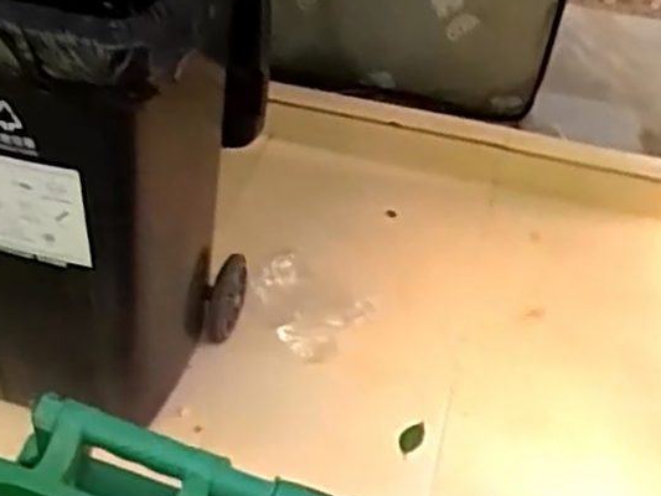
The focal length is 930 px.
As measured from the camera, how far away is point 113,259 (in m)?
1.334

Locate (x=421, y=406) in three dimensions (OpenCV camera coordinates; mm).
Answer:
(164, 288, 1750)

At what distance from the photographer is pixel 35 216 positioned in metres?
1.304

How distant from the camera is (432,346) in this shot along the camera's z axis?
1.799m

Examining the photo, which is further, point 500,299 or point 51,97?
point 500,299

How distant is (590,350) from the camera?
2.037 meters

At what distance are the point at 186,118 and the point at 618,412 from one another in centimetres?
103.9

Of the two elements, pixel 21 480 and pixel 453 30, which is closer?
pixel 21 480

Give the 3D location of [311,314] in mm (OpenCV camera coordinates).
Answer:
(-37, 128, 1817)

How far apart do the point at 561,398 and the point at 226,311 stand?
69.7 cm

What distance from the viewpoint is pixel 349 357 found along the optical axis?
5.916ft

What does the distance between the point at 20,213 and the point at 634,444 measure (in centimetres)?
126.0

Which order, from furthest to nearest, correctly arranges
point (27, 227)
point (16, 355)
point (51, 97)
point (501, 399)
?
point (501, 399)
point (16, 355)
point (27, 227)
point (51, 97)

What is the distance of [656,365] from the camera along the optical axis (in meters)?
2.028

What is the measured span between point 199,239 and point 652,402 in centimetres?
97.2

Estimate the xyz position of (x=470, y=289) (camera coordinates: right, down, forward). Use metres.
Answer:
(0.300, 0.088, 2.057)

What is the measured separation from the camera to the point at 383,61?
248.5cm

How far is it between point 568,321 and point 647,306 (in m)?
0.199

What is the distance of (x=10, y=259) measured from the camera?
4.523 ft

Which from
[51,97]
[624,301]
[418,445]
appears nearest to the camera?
[51,97]

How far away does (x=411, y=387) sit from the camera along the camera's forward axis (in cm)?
177.5

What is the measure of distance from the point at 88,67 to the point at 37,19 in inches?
3.50

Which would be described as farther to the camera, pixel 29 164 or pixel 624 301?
pixel 624 301
